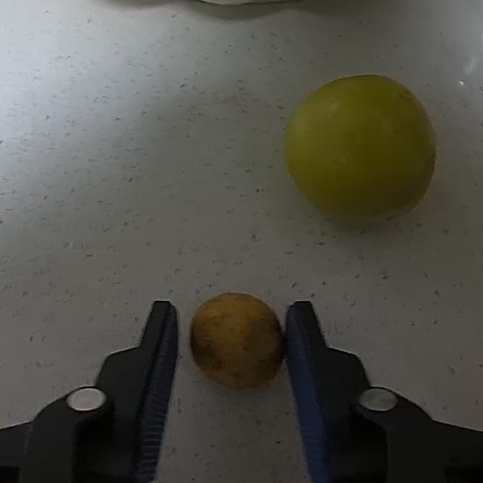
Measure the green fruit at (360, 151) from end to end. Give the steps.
Physical size ≈ 4.4 cm
Endpoints: (353, 75), (367, 223)
Size in pixels = √((367 - 353)² + (223 - 75)²) = 149 px
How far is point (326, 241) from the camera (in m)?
0.152
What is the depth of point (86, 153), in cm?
17.2
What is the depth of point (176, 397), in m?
0.128
